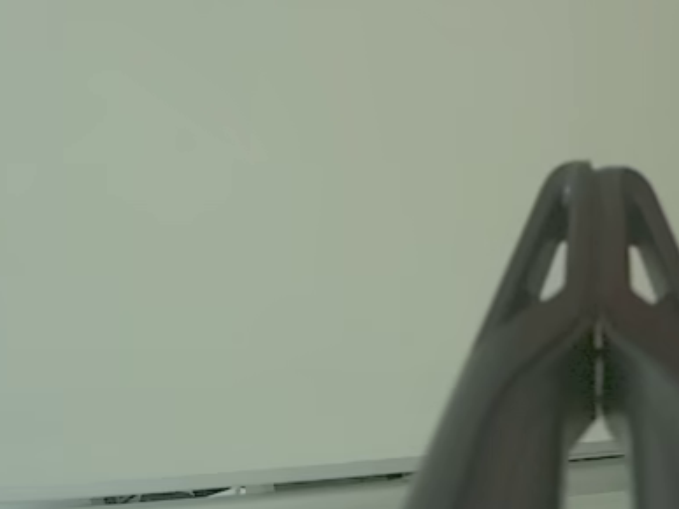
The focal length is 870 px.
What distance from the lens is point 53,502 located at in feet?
3.538

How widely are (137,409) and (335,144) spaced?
0.388 metres

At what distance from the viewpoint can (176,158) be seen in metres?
0.828

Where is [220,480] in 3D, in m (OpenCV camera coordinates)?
(-0.128, 0.253, 1.075)

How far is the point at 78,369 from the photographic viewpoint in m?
0.982

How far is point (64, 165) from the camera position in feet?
2.743

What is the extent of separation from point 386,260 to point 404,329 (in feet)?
0.293

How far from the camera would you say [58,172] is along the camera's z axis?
33.10 inches

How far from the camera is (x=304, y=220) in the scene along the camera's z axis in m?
0.859

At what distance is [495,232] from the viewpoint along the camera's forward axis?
0.850 meters

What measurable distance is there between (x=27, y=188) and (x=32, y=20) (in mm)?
161

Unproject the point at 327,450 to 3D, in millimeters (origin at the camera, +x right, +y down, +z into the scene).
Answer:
(-10, 220, 1043)

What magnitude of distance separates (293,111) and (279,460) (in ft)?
1.458

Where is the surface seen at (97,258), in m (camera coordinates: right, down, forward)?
(-0.218, 0.000, 0.896)

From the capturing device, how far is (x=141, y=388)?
995mm

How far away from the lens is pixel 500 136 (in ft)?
2.622
